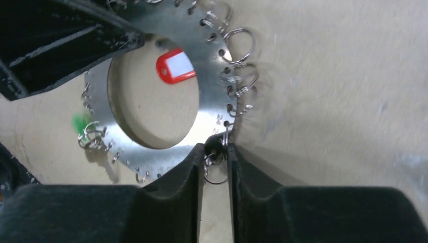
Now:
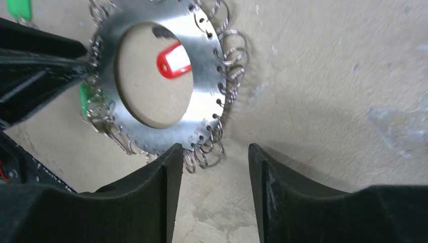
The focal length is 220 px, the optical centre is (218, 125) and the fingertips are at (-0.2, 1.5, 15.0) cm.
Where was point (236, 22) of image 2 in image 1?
[252, 50]
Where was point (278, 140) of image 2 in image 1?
[292, 179]
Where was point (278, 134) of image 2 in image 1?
[292, 172]
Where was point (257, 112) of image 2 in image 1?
[269, 147]
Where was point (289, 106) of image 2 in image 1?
[306, 143]
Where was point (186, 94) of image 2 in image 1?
[189, 109]
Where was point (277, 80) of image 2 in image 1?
[294, 114]
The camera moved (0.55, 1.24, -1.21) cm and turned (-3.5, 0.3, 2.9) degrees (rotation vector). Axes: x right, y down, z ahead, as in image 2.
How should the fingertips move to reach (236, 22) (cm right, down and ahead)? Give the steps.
Same point in image 1: (252, 50)
Lens distortion: small
Corrected for the turn = (252, 50) rotated by (3.5, -0.3, -2.9) degrees = (247, 33)
Disparity in x = 247 − 236 = 11 px
Pixels from centre = 247 − 218 = 29 px
Depth = (focal length × move right − pixels from centre × move ahead) ÷ disparity = (220 × 0.55 − 29 × (-1.21)) ÷ 11 = (121 − (-35.09)) ÷ 11 = 156.09 ÷ 11 = 14.2 cm
Right of the camera = (x − centre x) × depth ÷ focal length = (236 − 218) × 14.2 ÷ 220 = 1.2 cm
Down from the camera = (y − centre y) × depth ÷ focal length = (22 − 125) × 14.2 ÷ 220 = -6.6 cm
From the fingertips = (right, down, depth) − fingertips = (1.2, -6.6, 14.2) − (-0.2, 1.5, 15.0) = (1.4, -8.1, -0.8) cm
Is that point where the fingertips would close? no
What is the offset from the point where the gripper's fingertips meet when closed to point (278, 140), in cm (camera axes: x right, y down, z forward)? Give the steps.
Same point in image 1: (292, 179)
Lens distortion: small
Corrected for the turn = (292, 179) rotated by (3.5, -0.3, -2.9) degrees = (292, 161)
Disparity in y = 161 − 140 = 21 px
Pixels from centre = 161 − 125 = 36 px
Depth = (focal length × move down − pixels from centre × move ahead) ÷ disparity = (220 × 1.24 − 36 × (-1.21)) ÷ 21 = (272.8 − (-43.56)) ÷ 21 = 316.36 ÷ 21 = 15.1 cm
Right of the camera = (x − centre x) × depth ÷ focal length = (278 − 218) × 15.1 ÷ 220 = 4.1 cm
Down from the camera = (y − centre y) × depth ÷ focal length = (140 − 125) × 15.1 ÷ 220 = 1.0 cm
From the fingertips = (right, down, depth) − fingertips = (4.1, 1.0, 15.1) − (-0.2, 1.5, 15.0) = (4.3, -0.5, 0.1) cm
Is that point where the fingertips would close? maybe
